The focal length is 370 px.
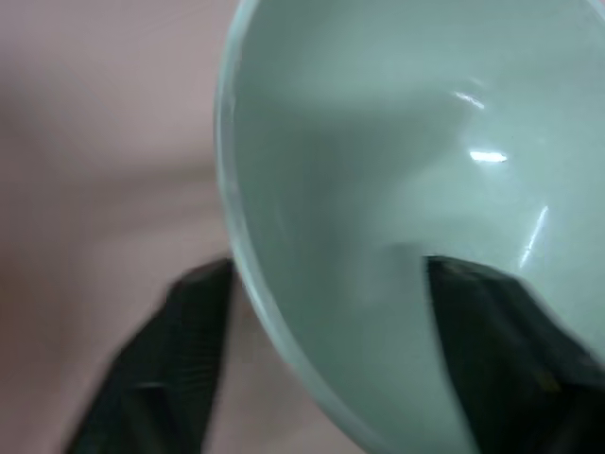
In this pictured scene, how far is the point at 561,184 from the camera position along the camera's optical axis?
12.7cm

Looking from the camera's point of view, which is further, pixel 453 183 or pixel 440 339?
pixel 453 183

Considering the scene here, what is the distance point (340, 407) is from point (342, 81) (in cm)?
9.0

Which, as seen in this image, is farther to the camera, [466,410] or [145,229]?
[145,229]

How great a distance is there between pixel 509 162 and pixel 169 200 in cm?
11.6

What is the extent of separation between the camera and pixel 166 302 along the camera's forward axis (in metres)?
0.074

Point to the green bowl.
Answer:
(378, 170)

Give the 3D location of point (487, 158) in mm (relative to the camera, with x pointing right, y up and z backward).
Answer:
(69, 24, -131)

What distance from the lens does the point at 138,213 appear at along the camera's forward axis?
10.3 centimetres

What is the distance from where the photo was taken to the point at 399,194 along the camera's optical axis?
4.81 inches

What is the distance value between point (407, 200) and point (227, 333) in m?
0.074

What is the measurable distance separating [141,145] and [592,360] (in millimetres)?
114

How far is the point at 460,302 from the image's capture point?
8.1cm

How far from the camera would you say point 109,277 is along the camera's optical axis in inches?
3.79

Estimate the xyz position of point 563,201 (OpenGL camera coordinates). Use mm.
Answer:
(93, 9, -127)

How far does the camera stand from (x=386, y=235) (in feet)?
0.380

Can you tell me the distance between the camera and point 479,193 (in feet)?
0.422

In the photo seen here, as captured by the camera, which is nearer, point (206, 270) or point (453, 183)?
point (206, 270)
